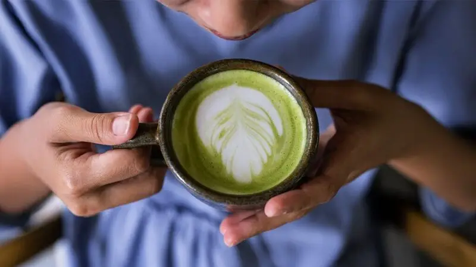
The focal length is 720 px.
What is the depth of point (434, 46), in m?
0.563
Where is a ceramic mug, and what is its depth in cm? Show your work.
Pixel: (179, 171)
Opposite edges: (113, 146), (318, 134)
Size in pixels = √((318 - 113)² + (146 - 134)²) = 205 px
Real size ≈ 12.3 cm
Depth = focal length · real size / size in pixels = 720 · 12.3 / 205 = 43.2 cm
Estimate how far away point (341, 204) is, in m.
0.619
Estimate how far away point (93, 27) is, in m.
0.529
